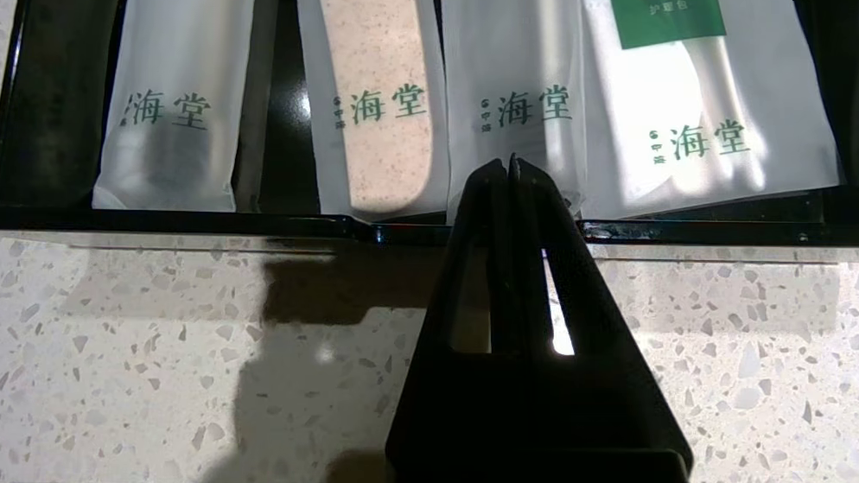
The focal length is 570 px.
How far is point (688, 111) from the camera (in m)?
0.146
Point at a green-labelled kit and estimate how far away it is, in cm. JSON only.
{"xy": [684, 73], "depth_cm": 14.8}
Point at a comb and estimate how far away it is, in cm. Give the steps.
Location: (375, 64)
Edges: (331, 55), (422, 40)
Size in pixels = sqrt((422 - 331)**2 + (55 - 40)**2) = 92 px
Real size ~ 2.5 cm
Distance = focal length * real size / size in pixels = 570 * 2.5 / 92 = 15.5 cm
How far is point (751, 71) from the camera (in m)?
0.148
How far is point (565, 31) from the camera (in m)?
0.143
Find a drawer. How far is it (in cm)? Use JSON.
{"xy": [36, 219], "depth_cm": 11.8}
